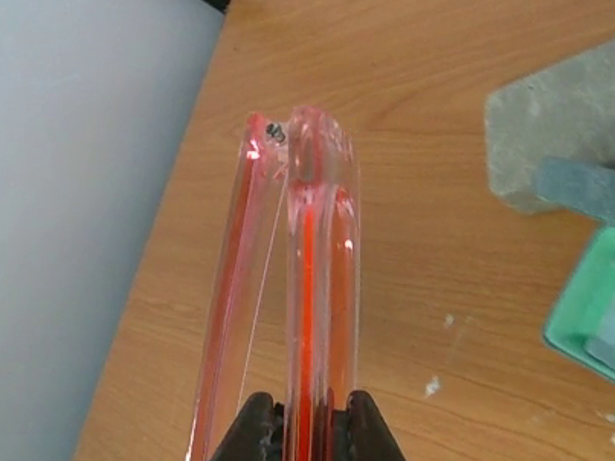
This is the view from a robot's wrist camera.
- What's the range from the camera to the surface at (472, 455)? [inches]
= 12.1
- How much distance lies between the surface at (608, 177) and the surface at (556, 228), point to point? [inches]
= 4.1
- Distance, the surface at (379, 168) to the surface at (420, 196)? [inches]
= 1.9
